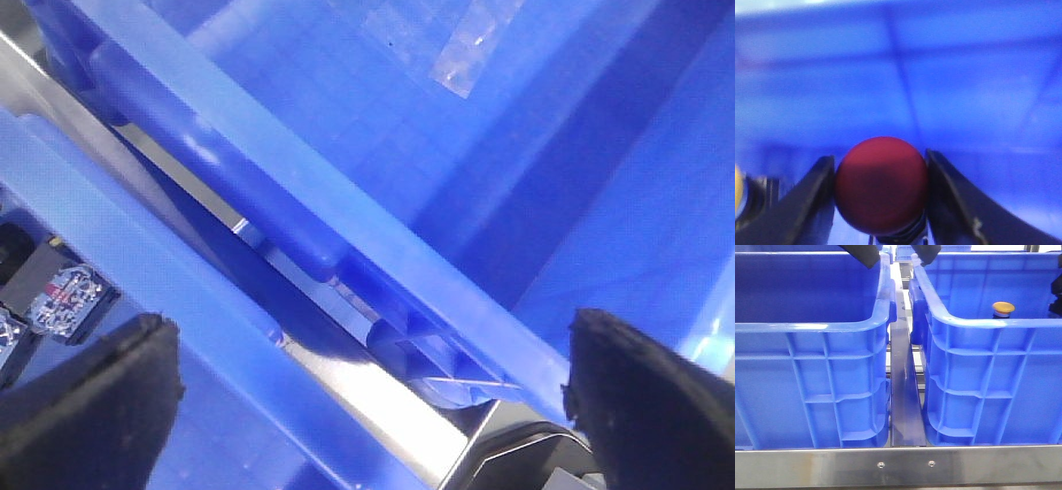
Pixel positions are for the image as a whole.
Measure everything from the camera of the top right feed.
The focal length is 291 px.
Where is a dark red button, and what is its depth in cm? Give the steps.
Pixel: (882, 183)
Edges: (834, 186), (926, 186)
Apparent size = 926 - 834 = 92 px
Physical size ≈ 3.2 cm
Depth = focal length · physical size / apparent size = 291 · 3.2 / 92 = 10.1 cm
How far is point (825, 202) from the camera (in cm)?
9.6
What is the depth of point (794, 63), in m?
0.13
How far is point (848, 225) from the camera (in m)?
0.22
